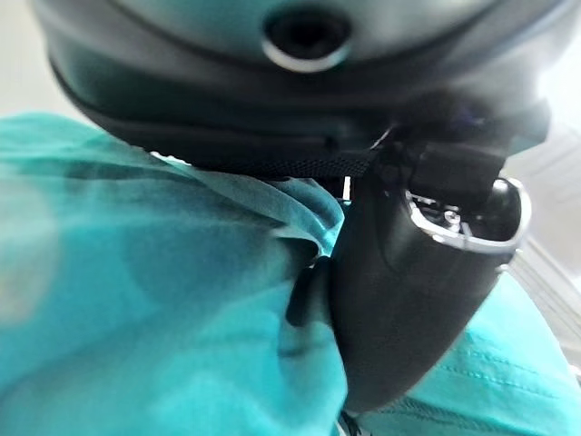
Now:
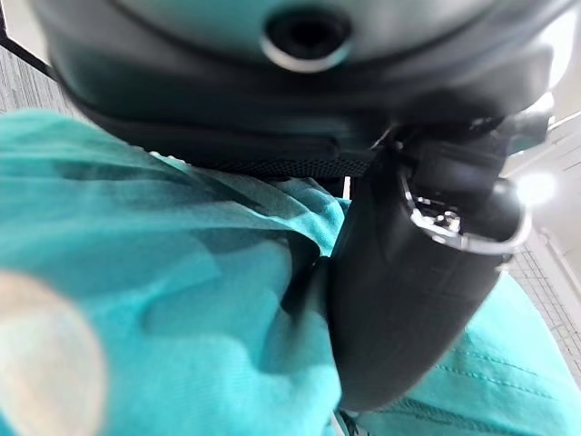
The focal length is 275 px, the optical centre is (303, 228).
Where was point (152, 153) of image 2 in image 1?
on the gripper
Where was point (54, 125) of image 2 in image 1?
on the gripper
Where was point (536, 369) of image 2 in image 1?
on the gripper
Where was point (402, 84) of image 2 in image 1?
on the gripper
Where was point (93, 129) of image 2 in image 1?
on the gripper
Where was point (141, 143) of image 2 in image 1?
on the gripper
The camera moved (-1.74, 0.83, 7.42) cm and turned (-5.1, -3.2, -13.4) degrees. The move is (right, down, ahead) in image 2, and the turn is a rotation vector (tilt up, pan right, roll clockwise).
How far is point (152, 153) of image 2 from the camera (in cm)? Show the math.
Match in image 1: it moves with the camera, so can't triangulate
Depth ≈ 7.4 cm
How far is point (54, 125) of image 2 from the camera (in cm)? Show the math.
Match in image 1: it moves with the camera, so can't triangulate
Depth ≈ 7.8 cm
